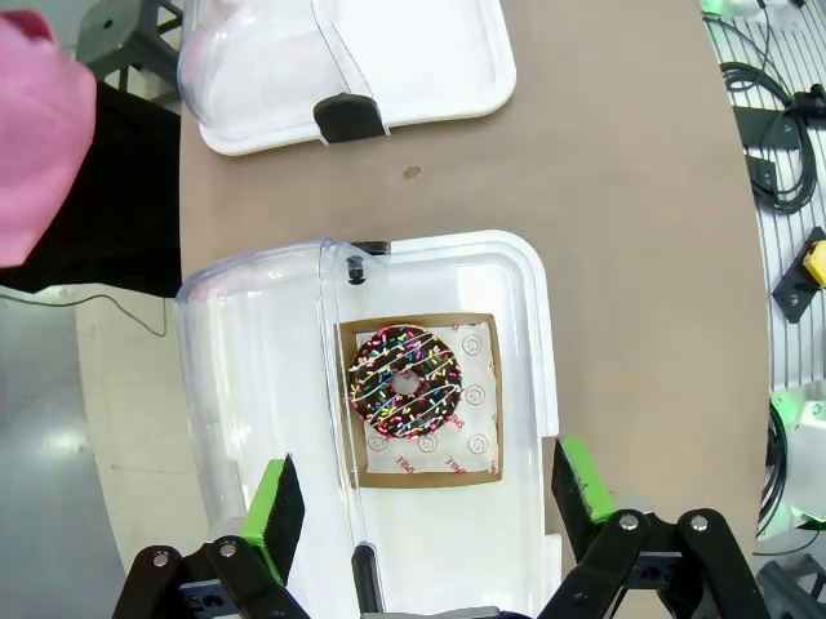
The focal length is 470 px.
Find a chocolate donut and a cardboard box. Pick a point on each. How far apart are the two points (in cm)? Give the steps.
Chocolate donut: pixel (403, 348), depth ≈ 37.0 cm
Cardboard box: pixel (351, 422), depth ≈ 38.6 cm
Gap in the image plane ≈ 7.8 cm
Depth gap = 38.6 − 37.0 = 1.6 cm
Distance = √(gap in the image plane² + depth gap²) = √(7.8² + 1.6²) = 8.0 cm
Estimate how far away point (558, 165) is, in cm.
40.2
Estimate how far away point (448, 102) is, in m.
0.38
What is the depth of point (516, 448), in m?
0.40
